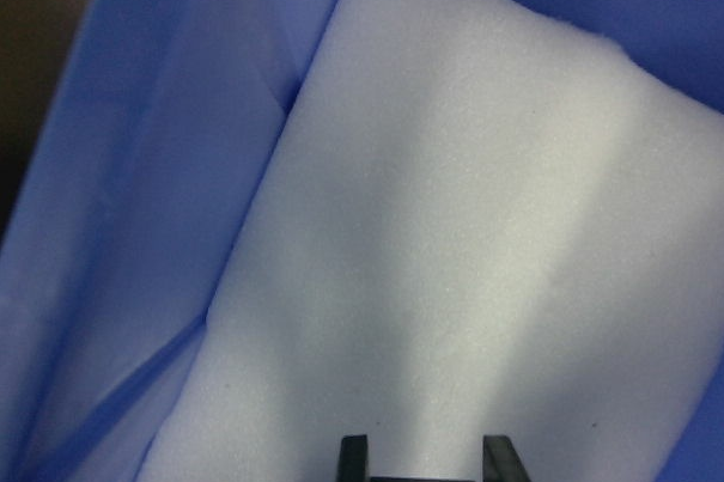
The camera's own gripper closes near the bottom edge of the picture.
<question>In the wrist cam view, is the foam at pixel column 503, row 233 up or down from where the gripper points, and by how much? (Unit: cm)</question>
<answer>Jog 6.6 cm up.</answer>
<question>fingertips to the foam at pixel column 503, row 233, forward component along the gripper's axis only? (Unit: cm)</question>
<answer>Approx. 3.6 cm.</answer>
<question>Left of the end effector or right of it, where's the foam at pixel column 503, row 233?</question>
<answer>Easy: right.</answer>
